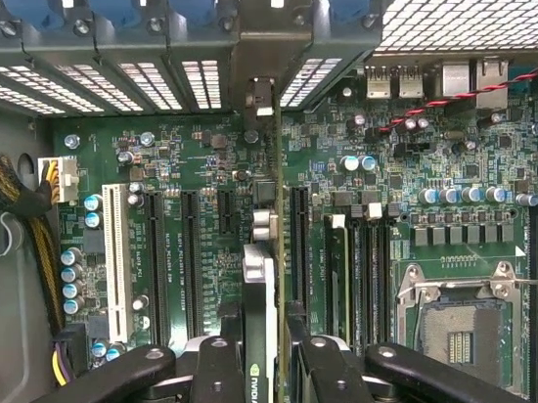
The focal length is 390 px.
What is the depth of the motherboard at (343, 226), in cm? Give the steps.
True size ≈ 27.8 cm
Opposite edges: (59, 207), (531, 239)
Size in pixels = √((531 - 59)² + (239 - 207)²) = 473 px
Distance = focal length × true size / size in pixels = 390 × 27.8 / 473 = 22.9 cm
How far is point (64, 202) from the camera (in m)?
0.215
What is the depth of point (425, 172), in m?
0.225
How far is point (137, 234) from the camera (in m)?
0.217
